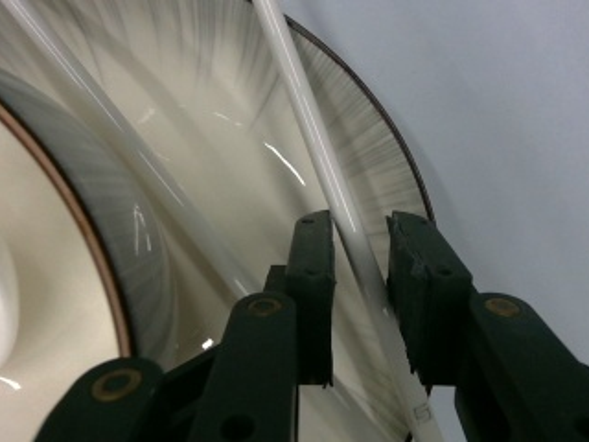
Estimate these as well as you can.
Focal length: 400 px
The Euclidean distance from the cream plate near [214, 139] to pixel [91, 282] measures 5 centimetres.
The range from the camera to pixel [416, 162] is 13 centimetres.
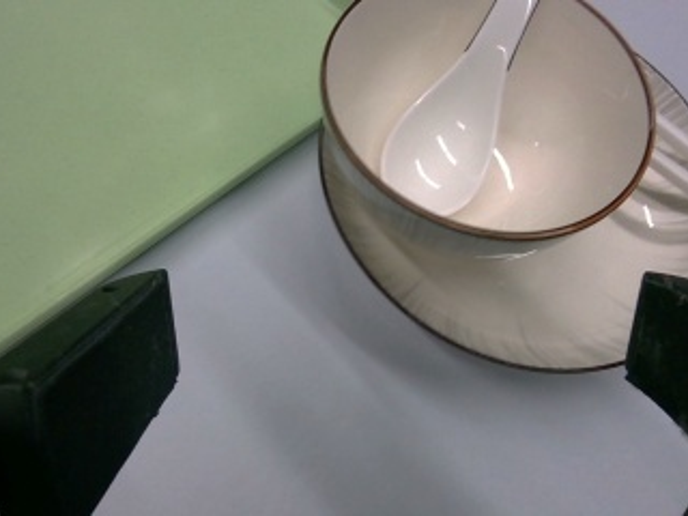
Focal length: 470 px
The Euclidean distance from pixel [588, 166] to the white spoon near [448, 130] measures 6 centimetres.
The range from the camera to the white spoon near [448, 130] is 19 centimetres.
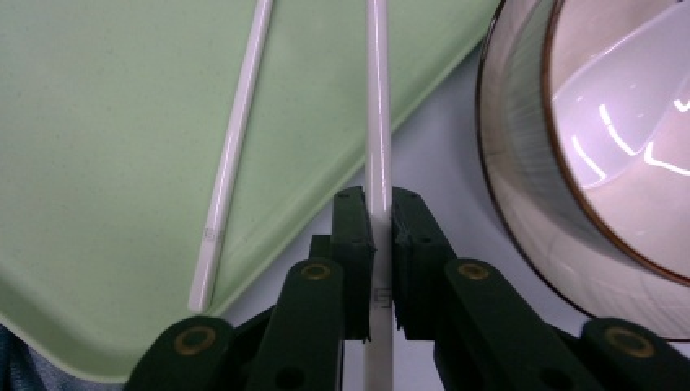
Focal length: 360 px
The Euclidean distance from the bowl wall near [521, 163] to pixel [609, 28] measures 6 centimetres.
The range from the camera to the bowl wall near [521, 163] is 12 centimetres.
